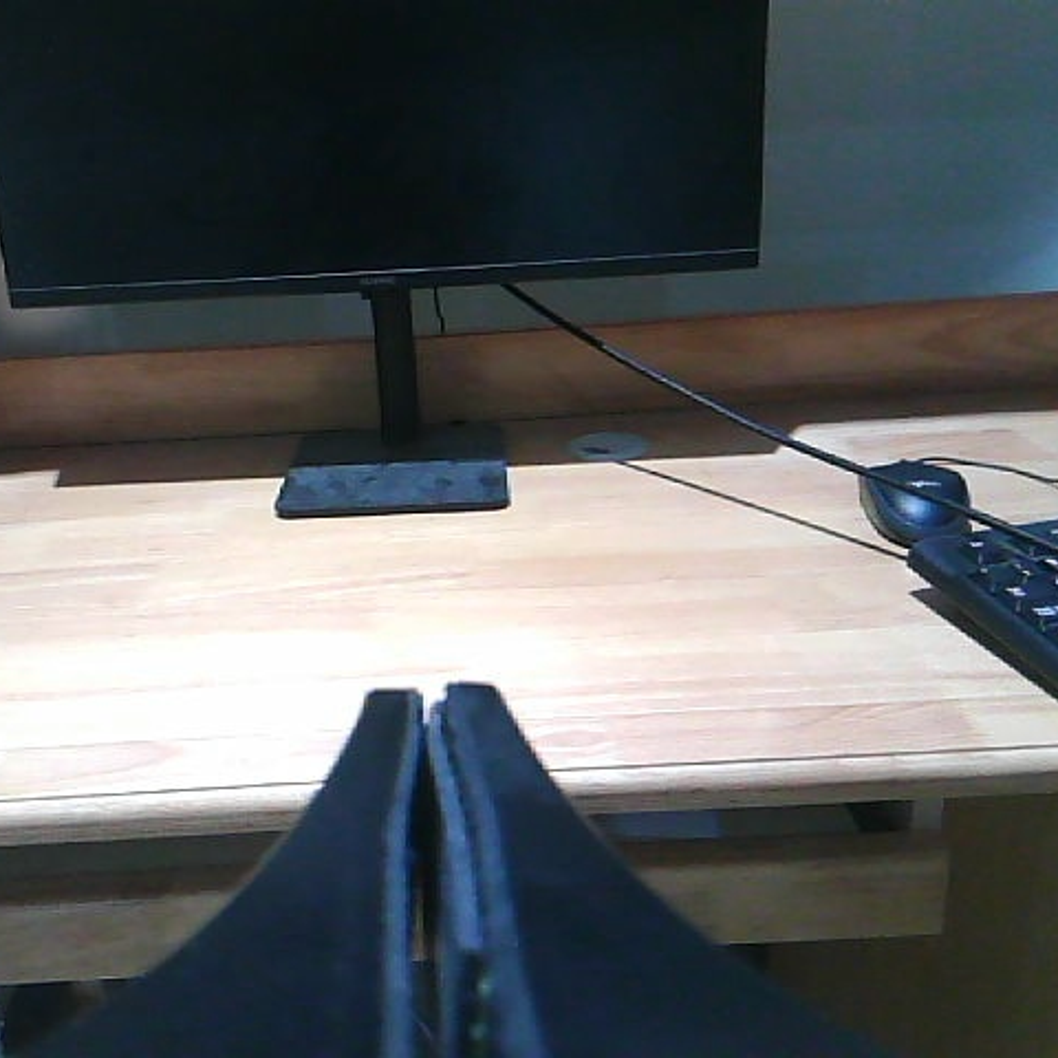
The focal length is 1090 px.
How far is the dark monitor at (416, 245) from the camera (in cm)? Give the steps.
Actual size: about 53.6 cm
Edge pixels: (3, 245), (757, 245)
Size in pixels = 757 - 3 = 754 px
Depth = focal length * actual size / size in pixels = 1090 * 53.6 / 754 = 77.5 cm
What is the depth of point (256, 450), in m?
0.949
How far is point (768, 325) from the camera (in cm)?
95.9
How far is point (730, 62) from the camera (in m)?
0.740
